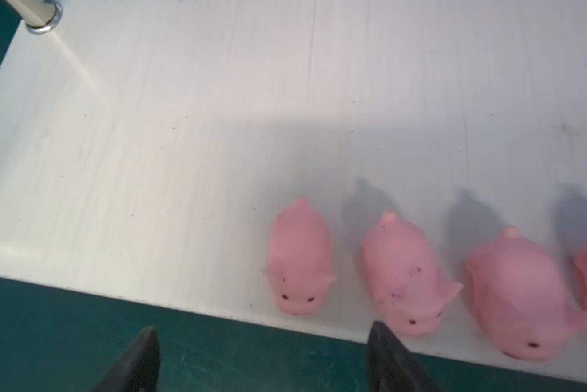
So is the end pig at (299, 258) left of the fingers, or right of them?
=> right
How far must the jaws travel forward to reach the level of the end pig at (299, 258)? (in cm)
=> 4.1
